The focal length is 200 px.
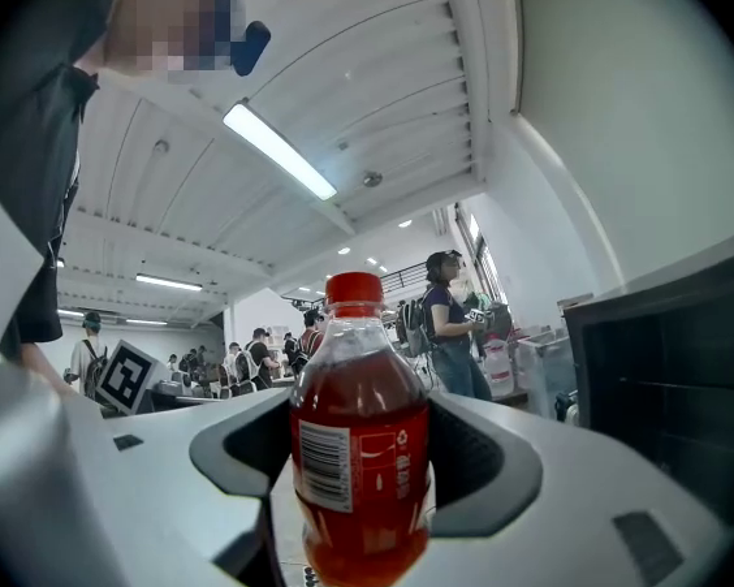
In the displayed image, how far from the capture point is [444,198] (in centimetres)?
239.5

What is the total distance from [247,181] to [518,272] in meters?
3.390

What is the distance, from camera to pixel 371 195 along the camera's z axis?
2.458 meters

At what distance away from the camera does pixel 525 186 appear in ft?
4.353

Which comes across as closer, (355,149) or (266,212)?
(355,149)

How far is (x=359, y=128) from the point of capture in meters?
1.483

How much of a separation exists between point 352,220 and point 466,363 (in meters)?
2.459

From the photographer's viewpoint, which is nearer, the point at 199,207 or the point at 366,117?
the point at 366,117

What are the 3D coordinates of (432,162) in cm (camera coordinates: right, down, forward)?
(78.6, -157.4, 202.9)

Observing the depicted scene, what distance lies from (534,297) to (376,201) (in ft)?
7.723

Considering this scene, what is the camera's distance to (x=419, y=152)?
187.7cm

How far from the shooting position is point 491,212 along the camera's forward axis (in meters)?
2.404

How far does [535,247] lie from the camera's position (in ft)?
5.093

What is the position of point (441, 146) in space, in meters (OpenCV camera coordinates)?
(0.832, -1.637, 1.805)

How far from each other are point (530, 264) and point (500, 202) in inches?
32.67

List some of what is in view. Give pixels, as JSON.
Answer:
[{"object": "drink bottle", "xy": [359, 423]}]

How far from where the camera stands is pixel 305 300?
4.655 m

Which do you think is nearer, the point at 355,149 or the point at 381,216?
the point at 355,149
